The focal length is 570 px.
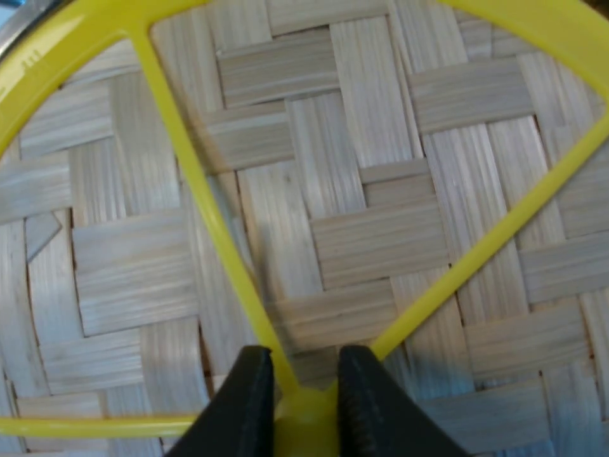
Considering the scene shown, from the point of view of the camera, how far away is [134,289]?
0.442 ft

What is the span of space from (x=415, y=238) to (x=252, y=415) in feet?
0.201

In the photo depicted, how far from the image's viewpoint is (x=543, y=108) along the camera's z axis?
13.8 centimetres

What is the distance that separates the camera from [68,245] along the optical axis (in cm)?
13.5

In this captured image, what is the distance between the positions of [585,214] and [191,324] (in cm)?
9.4

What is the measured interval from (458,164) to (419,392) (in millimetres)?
53

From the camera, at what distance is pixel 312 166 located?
0.131 metres

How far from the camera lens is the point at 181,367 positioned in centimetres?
12.9

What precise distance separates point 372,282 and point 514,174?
0.042 metres

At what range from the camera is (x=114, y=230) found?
0.443 feet

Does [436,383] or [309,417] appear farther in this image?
[436,383]

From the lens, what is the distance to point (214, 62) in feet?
0.449

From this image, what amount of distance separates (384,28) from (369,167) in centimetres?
3.4

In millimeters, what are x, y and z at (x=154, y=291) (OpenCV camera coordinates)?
(-35, 15, 134)

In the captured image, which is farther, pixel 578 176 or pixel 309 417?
pixel 578 176

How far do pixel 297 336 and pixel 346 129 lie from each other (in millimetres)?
50

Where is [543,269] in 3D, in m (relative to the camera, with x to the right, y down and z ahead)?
(0.055, 0.009, 0.134)

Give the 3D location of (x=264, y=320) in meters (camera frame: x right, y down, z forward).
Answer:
(-0.009, 0.020, 0.127)

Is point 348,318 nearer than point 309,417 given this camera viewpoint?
No

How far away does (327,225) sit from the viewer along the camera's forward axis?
12.7 centimetres

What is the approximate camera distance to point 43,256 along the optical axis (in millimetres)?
135
